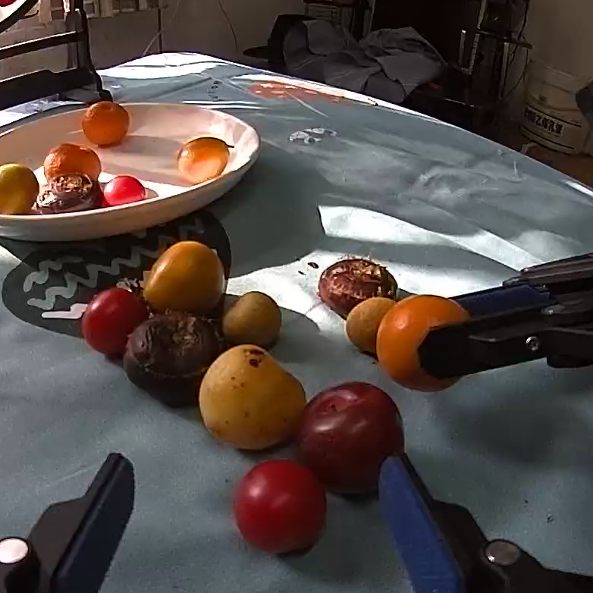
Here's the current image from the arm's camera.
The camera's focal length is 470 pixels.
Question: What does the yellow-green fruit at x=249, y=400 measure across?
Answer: 3.8 cm

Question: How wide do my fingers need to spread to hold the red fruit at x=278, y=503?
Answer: 3.0 cm

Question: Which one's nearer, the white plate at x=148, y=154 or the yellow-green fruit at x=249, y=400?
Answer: The yellow-green fruit

